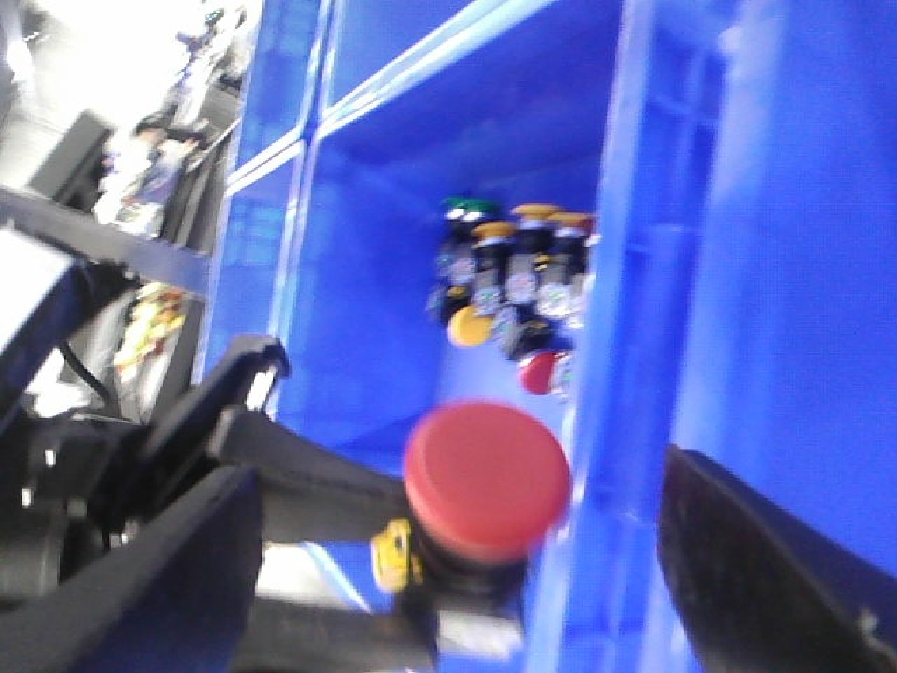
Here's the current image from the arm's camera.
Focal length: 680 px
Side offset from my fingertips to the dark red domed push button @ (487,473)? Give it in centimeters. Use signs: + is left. -0.6
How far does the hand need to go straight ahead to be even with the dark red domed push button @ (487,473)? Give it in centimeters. 2.3
